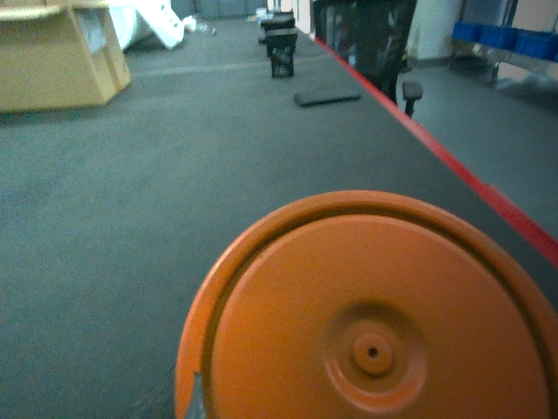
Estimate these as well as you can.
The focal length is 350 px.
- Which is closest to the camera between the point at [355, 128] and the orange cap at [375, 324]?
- The orange cap at [375, 324]
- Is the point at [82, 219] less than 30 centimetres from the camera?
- No
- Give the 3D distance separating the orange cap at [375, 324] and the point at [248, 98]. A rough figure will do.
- 100 centimetres
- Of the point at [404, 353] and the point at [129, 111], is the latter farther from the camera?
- Yes
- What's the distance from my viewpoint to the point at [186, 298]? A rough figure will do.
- 41 centimetres
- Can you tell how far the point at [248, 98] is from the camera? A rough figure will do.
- 102 centimetres
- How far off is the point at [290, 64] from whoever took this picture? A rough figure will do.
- 114 centimetres
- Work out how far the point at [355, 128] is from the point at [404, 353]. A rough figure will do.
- 74 centimetres
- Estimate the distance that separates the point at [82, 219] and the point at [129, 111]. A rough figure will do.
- 53 centimetres
